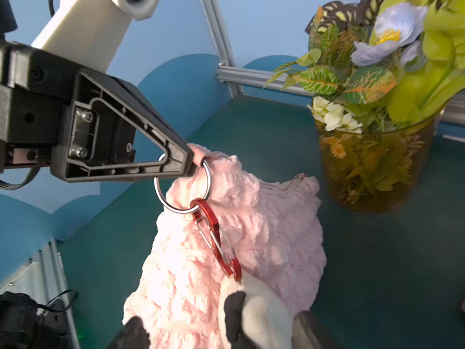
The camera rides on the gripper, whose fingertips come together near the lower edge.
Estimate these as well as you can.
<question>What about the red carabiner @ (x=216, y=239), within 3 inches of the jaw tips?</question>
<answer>Yes</answer>
